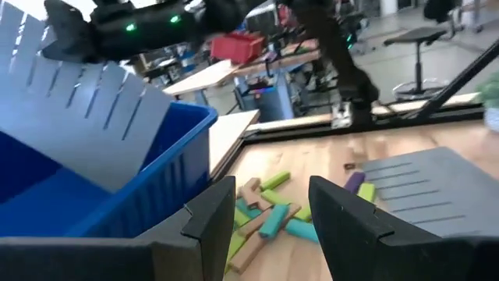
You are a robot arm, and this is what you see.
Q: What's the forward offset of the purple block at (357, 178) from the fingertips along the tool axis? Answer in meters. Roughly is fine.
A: In the pointing direction, the distance still to close between the jaws and the purple block at (357, 178) is 0.35 meters.
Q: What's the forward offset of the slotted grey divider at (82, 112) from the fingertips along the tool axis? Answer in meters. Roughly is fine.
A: In the pointing direction, the distance still to close between the jaws and the slotted grey divider at (82, 112) is 0.27 meters.
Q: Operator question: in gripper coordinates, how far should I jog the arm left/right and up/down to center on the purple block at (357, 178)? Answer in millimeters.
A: The in-plane displacement from the gripper axis to the purple block at (357, 178) amounts to 197 millimeters to the right and 179 millimeters down.
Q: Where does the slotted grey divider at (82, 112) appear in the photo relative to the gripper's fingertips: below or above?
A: In the photo, the slotted grey divider at (82, 112) is above the gripper's fingertips.
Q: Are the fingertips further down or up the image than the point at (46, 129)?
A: The fingertips are further down in the image.
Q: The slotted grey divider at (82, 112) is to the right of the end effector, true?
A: Nope
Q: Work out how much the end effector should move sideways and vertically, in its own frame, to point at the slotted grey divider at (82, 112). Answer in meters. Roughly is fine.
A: To center the slotted grey divider at (82, 112) on the tool axis, the gripper moves 0.26 meters to the left and 0.03 meters down.
